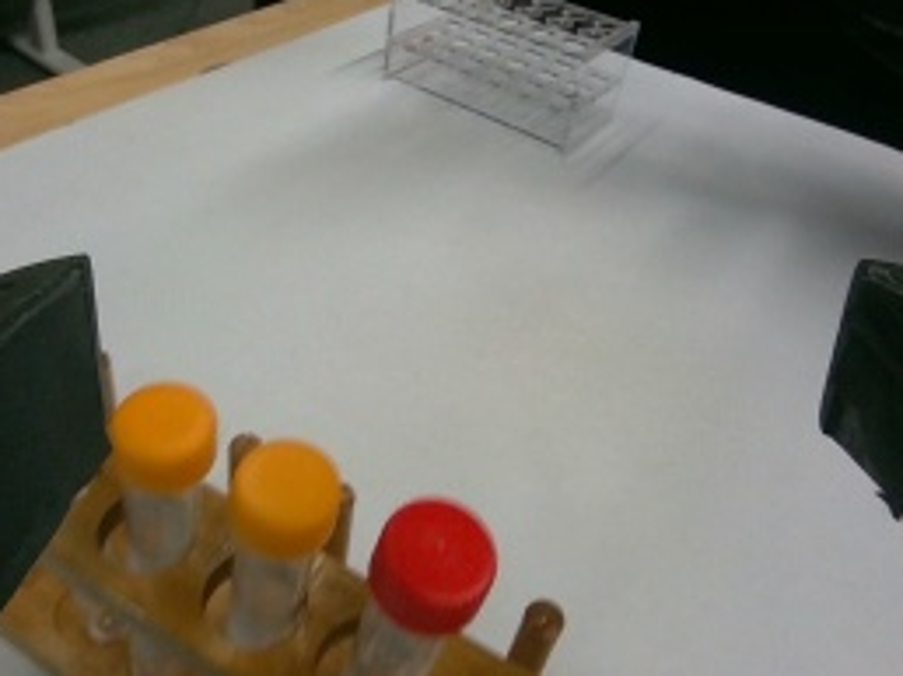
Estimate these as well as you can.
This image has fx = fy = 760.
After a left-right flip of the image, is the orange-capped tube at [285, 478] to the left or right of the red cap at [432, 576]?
right
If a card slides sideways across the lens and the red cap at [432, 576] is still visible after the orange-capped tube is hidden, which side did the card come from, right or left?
left
